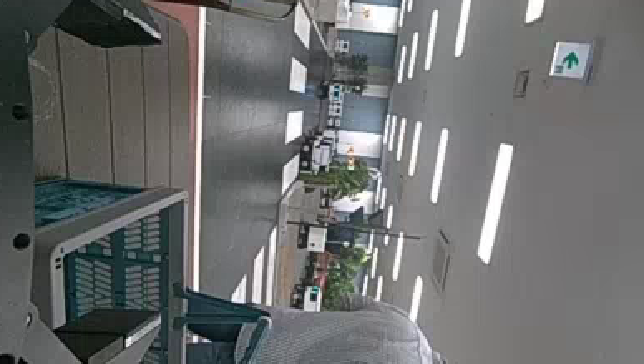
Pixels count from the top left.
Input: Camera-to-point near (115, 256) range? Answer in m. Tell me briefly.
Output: Maybe 0.453 m.
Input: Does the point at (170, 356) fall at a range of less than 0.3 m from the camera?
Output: No
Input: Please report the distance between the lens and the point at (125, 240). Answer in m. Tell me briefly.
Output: 0.448 m.
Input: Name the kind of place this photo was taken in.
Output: It is a large, bright indoor hall with a dark grey floor.
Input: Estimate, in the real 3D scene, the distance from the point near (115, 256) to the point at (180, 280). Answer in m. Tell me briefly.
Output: Straight line: 0.085 m.
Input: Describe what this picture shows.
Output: A sideways view of a large indoor hall with strip lights on the ceiling, green plants and white equipment in the background, and a teal and grey crate near the gripper.
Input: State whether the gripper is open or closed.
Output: Open, with its jaws apart
